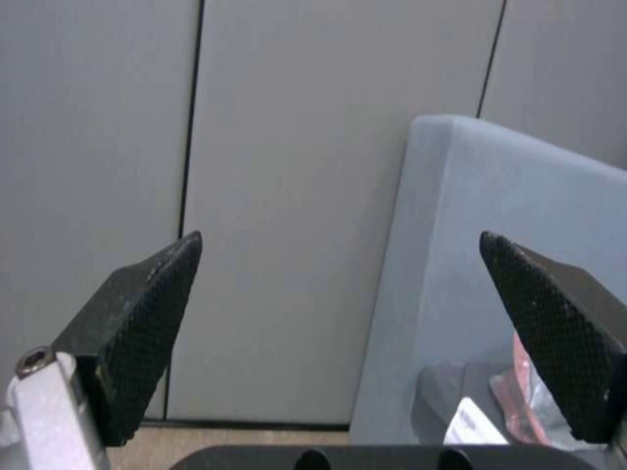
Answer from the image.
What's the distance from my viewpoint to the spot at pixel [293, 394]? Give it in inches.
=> 28.1 inches.
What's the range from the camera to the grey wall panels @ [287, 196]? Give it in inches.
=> I'd say 23.7 inches.
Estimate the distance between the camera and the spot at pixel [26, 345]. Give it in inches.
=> It's about 21.7 inches away.
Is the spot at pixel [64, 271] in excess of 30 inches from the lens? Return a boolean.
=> False
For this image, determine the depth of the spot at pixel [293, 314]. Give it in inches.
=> I'd estimate 26.2 inches.
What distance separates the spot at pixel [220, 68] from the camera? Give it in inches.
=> Approximately 20.6 inches.
